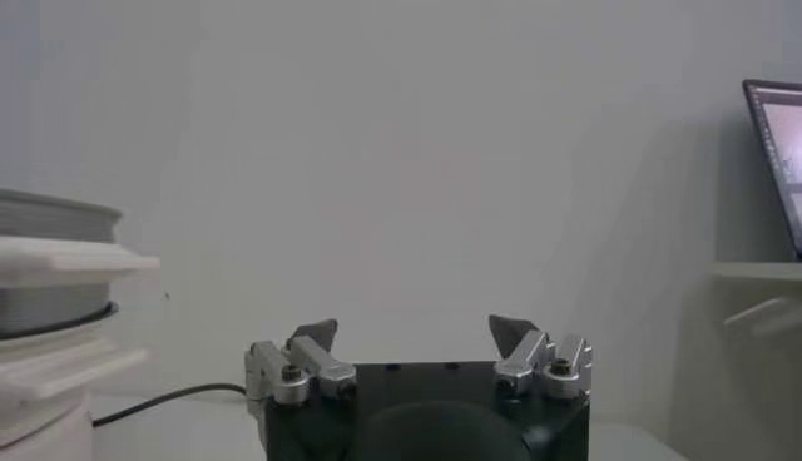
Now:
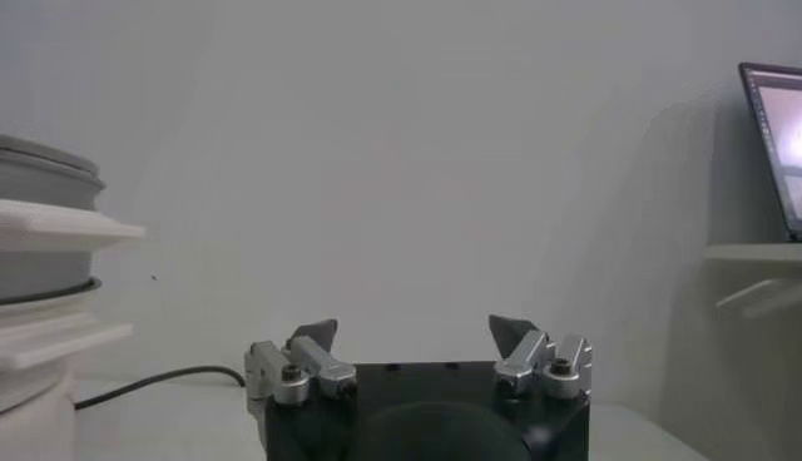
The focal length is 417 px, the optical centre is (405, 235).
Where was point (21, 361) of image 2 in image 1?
[43, 391]
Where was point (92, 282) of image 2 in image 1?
[109, 307]
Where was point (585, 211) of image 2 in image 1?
[590, 228]
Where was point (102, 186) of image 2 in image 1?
[120, 215]
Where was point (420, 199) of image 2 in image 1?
[425, 218]
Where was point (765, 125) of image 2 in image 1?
[769, 142]
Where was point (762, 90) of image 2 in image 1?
[767, 107]
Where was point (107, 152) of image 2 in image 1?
[122, 174]
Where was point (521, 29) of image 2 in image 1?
[524, 50]
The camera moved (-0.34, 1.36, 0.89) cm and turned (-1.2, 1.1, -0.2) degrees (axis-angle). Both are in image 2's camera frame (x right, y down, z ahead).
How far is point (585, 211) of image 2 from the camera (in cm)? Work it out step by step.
Same point in image 1: (590, 228)
Lens distortion: small
Without the rotation = (590, 228) rotated by (1.2, -1.1, 0.2) degrees = (581, 220)
Disparity in y = 220 - 211 = 9 px, too small to triangulate
Estimated depth ~ 58.1 cm
